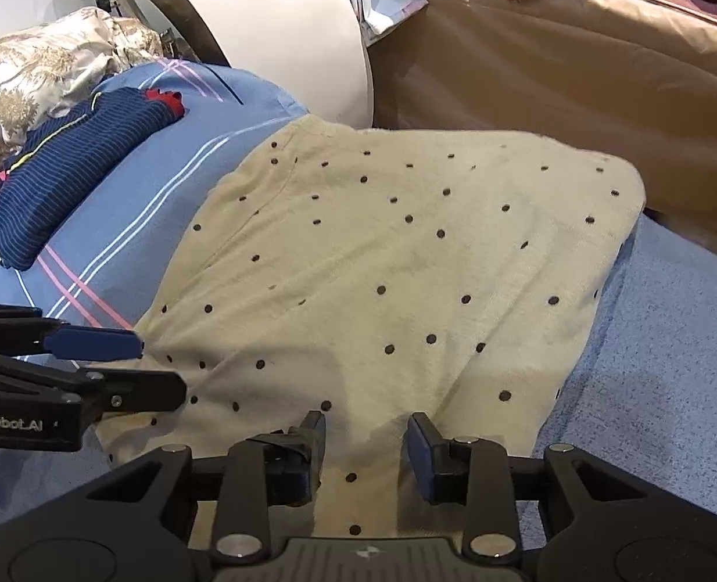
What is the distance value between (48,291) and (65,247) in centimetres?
5.1

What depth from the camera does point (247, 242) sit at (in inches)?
8.63

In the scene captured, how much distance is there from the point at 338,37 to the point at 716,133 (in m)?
0.747

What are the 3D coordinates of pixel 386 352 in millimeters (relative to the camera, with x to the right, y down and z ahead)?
(10, 23, 159)

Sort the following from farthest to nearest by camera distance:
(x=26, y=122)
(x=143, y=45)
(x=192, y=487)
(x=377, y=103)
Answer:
(x=377, y=103) → (x=143, y=45) → (x=26, y=122) → (x=192, y=487)

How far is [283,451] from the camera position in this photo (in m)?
0.090

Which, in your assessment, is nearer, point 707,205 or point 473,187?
point 473,187

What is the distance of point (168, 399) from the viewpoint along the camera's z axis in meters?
0.166

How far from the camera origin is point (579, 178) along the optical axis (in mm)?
191

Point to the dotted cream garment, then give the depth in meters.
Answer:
(398, 284), 0.181 meters

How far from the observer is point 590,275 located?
0.521 feet

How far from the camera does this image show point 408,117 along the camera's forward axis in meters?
1.055

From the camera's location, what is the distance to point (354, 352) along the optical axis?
0.157m

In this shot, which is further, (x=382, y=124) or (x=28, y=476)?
(x=382, y=124)

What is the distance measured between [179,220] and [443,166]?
209 millimetres

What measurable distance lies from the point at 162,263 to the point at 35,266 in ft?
0.649

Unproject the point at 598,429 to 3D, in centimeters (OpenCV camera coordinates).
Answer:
(9.6, 5.5, 14.8)

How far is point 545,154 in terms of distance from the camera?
0.210 m
